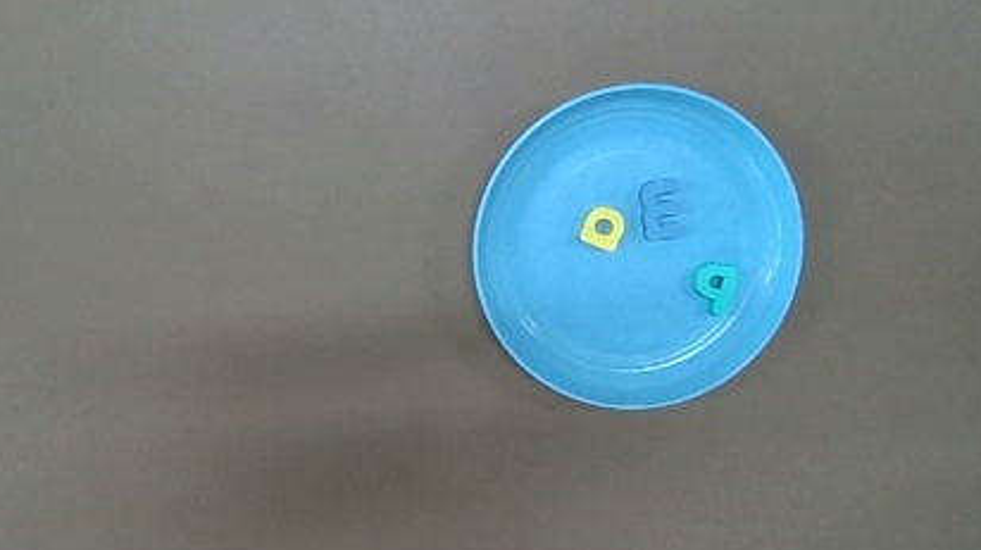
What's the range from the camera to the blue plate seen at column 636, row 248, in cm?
It's 56.7 cm away.
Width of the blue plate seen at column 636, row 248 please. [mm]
Around 195 mm across.
